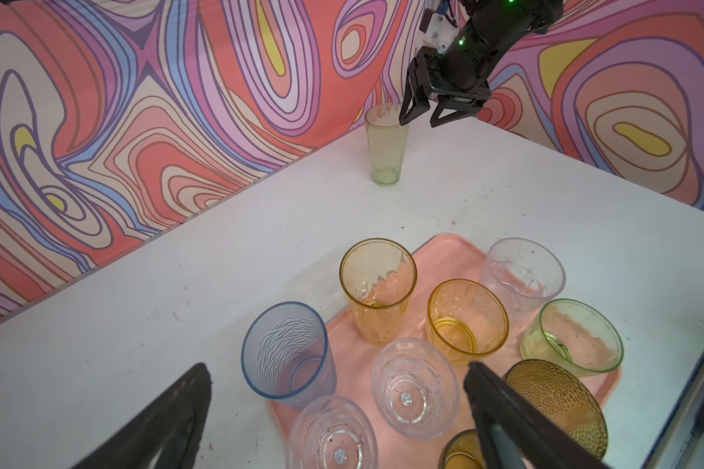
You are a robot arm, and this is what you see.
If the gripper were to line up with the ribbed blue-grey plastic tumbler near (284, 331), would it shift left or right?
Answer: left
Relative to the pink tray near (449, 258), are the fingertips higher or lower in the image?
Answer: lower
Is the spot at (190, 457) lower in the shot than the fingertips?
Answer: yep
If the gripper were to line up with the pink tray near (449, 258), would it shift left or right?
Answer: right
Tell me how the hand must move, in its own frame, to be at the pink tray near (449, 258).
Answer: right: 187 mm, then down: 150 mm, then forward: 311 mm
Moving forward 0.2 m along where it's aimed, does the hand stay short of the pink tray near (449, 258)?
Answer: yep
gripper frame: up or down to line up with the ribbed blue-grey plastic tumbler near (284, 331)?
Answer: down
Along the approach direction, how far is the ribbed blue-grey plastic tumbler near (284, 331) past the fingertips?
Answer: 154 mm
